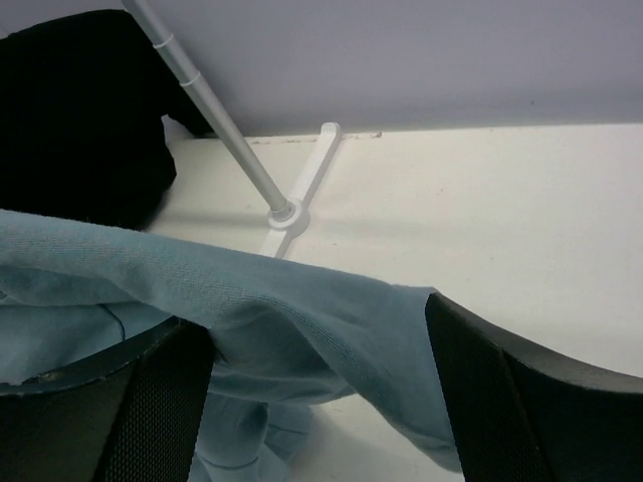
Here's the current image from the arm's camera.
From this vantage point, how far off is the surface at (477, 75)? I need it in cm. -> 55.7 cm.
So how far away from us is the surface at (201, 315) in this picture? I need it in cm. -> 12.5 cm.
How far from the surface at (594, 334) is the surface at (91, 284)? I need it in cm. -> 44.2 cm.
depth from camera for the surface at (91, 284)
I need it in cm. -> 14.2 cm.
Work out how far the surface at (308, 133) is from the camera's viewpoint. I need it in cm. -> 71.9 cm.
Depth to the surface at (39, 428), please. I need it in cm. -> 6.2 cm.
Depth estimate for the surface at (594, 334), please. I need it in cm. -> 39.5 cm.
